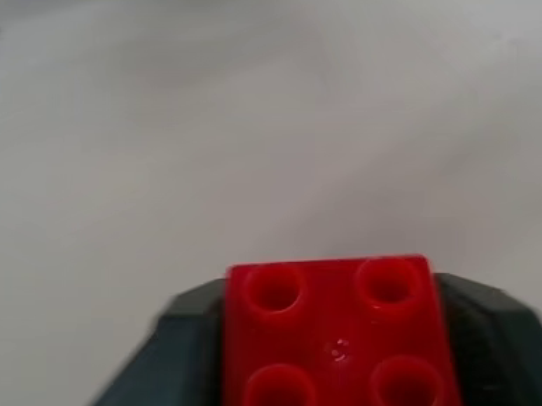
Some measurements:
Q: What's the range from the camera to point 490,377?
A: about 6.6 centimeters
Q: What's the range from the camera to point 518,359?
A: about 6.3 centimeters
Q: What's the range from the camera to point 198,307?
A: about 7.9 centimeters
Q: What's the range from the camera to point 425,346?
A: about 7.4 centimeters
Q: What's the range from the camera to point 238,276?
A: about 8.3 centimeters
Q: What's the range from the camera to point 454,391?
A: about 7.0 centimeters
